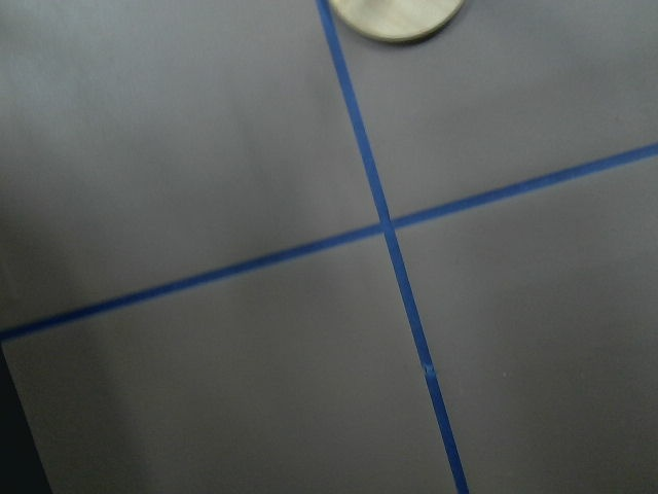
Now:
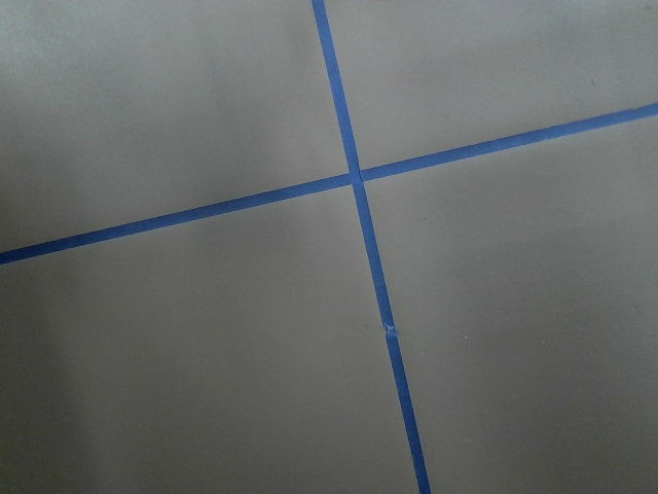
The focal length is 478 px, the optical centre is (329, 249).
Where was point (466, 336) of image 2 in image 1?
[504, 373]
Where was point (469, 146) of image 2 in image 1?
[496, 190]
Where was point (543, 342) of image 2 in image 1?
[581, 375]
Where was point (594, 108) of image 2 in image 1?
[620, 145]
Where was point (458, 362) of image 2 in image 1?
[497, 399]
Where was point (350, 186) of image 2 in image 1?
[381, 235]
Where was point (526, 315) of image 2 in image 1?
[563, 350]
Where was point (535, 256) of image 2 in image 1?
[568, 293]
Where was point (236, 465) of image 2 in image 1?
out of view
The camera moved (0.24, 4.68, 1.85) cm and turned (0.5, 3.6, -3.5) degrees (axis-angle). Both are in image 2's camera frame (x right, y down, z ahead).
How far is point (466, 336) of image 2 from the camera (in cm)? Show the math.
In image 1: (504, 373)
Lens distortion: small
Without the rotation = (504, 373) rotated by (-0.5, -3.6, 3.5) degrees = (463, 384)
Shift in y = 384 - 336 = 48 px
Pixels from centre = 384 - 249 = 135 px
Depth = (focal length × move down - pixels from centre × move ahead) / shift = (478 × 4.68 - 135 × 1.85) / 48 = (2237.04 - 249.75) / 48 = 1987.29 / 48 = 41.4 cm
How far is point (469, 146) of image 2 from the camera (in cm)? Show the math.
In image 1: (496, 190)
Lens distortion: small
Without the rotation = (496, 190) rotated by (-0.5, -3.6, 3.5) degrees = (466, 205)
Shift in y = 205 - 146 = 59 px
Pixels from centre = 205 - 249 = -44 px
Depth = (focal length × move down - pixels from centre × move ahead) / shift = (478 × 4.68 - (-44) × 1.85) / 59 = (2237.04 - (-81.4)) / 59 = 2318.44 / 59 = 39.3 cm
